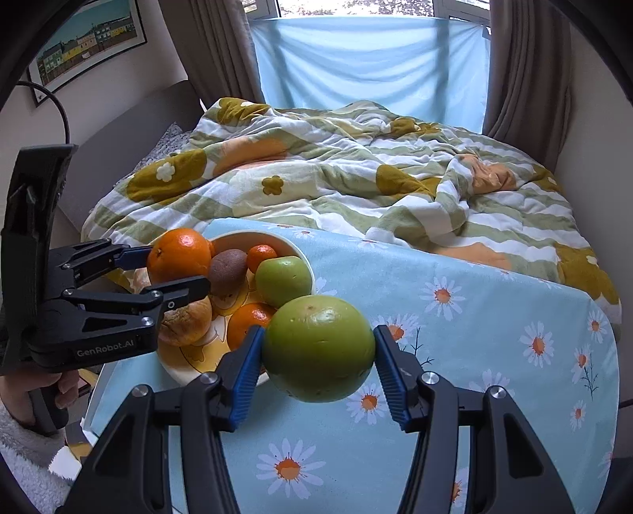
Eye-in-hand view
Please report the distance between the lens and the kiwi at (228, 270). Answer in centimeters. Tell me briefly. Looks like 26.2 cm.
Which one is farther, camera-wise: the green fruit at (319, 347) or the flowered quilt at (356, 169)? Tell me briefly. The farther one is the flowered quilt.
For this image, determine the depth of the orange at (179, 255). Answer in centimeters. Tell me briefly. It's roughly 15.4 cm from the lens.
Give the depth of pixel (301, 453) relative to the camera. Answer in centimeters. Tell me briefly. I'd estimate 17.6 cm.
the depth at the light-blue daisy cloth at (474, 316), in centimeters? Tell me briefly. Looks like 22.7 cm.
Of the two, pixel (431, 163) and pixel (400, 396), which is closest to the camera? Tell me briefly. Pixel (400, 396) sits closer.
